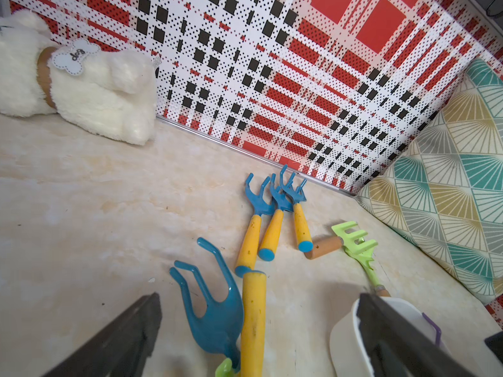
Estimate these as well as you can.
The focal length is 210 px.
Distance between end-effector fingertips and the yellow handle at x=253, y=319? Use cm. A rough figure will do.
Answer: 13
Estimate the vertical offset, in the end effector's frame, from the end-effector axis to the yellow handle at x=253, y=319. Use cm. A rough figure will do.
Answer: 11 down
